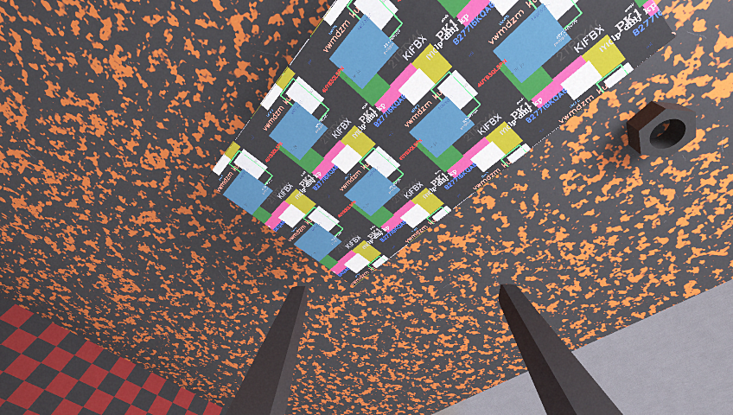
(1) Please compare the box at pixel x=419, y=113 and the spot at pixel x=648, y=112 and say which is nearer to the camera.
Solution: That would be the box at pixel x=419, y=113.
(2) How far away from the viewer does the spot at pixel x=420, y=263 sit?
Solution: 41.1 cm from the camera.
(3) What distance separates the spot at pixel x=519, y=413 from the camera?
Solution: Roughly 180.4 cm from the viewpoint.
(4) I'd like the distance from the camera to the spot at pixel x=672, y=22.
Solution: It's about 26.6 cm away.
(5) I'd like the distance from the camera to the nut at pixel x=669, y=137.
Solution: The depth is 30.2 cm.
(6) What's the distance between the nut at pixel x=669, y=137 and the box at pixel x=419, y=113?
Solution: My estimate is 23.0 cm.
